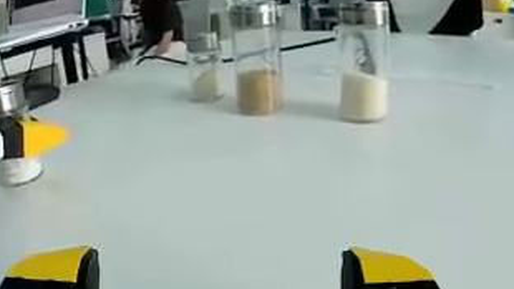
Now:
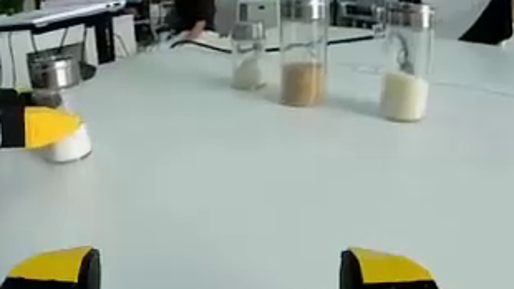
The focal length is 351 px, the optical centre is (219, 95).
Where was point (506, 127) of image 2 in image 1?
[475, 118]
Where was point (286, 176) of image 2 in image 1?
[235, 188]
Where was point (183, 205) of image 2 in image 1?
[130, 223]
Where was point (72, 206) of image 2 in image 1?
[26, 229]
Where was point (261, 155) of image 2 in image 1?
[213, 168]
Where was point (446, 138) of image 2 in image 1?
[410, 136]
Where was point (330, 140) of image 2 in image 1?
[286, 147]
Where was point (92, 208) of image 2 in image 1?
[44, 230]
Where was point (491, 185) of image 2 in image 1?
[457, 182]
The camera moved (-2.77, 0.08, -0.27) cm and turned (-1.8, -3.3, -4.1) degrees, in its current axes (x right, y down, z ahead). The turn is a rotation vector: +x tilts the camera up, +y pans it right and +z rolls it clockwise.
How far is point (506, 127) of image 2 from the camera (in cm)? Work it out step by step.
Match in image 1: (475, 118)
Lens distortion: too large to triangulate
Depth ≈ 29.3 cm
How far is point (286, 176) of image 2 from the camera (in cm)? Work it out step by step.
Match in image 1: (235, 188)
Lens distortion: small
Corrected for the turn = (235, 188) rotated by (1.8, 3.3, 4.1) degrees = (249, 178)
Disparity in x = 249 - 286 = -37 px
Pixels from centre = 249 - 219 = 30 px
Depth = (focal length × move right - pixels from centre × move ahead) / disparity = (351 × (-2.77) - 30 × (-0.27)) / (-37) = (-972.27 - (-8.1)) / (-37) = -964.17 / (-37) = 26.1 cm
